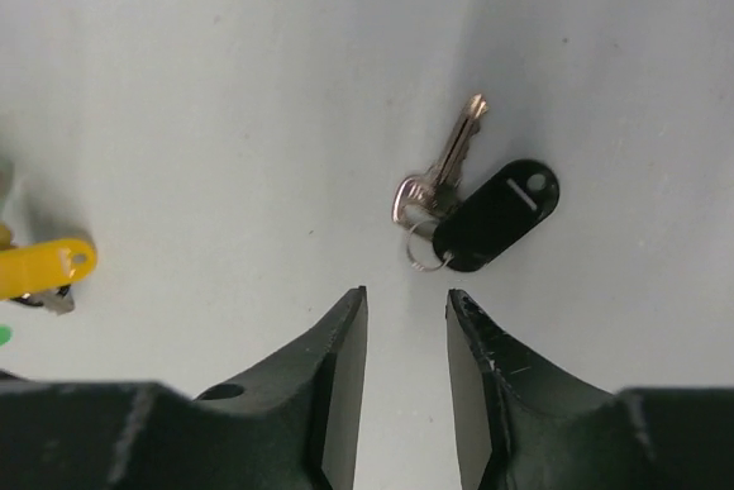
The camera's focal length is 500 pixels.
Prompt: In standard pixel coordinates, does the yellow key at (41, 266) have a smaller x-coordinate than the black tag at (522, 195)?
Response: yes

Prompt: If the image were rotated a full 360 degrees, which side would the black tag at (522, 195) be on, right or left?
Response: right

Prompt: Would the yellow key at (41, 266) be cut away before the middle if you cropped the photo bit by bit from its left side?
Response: yes

